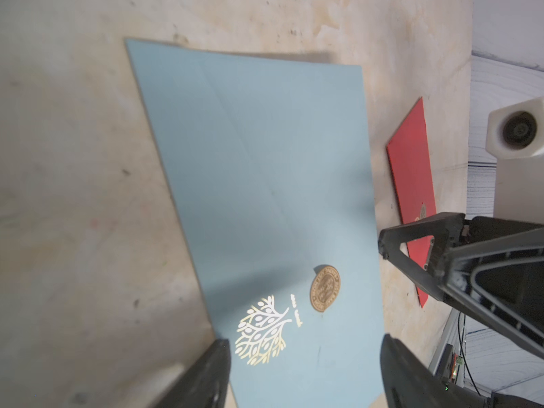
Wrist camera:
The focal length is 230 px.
I want to know how far the spot at pixel (208, 153) is from the camera. In mm, please. Answer in JSON.
Answer:
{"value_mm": 88}
I want to know how far the spot at pixel (238, 71) is from the camera. In mm, please. Answer in JSON.
Answer:
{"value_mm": 95}
I want to know how far the spot at pixel (137, 58) is from the camera. In mm, please. Answer in JSON.
Answer:
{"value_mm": 74}
I want to know how far the spot at pixel (170, 228) is from the camera. In mm, please. Answer in JSON.
Answer:
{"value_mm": 81}
I want to know how far the spot at pixel (166, 45) is from the camera. In mm, please. Answer in JSON.
Answer:
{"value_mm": 79}
